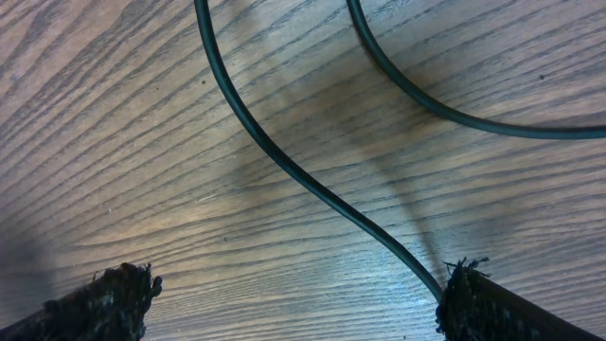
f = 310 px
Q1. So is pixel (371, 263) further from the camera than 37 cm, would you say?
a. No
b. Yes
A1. a

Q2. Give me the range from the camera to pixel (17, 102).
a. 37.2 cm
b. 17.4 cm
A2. b

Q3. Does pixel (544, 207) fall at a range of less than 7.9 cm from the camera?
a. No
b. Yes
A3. a

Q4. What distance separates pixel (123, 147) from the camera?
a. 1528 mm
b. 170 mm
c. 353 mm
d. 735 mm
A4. b

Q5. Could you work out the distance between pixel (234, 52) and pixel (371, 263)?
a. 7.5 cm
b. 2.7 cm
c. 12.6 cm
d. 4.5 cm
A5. c

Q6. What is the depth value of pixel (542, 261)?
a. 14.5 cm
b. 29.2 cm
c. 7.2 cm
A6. a

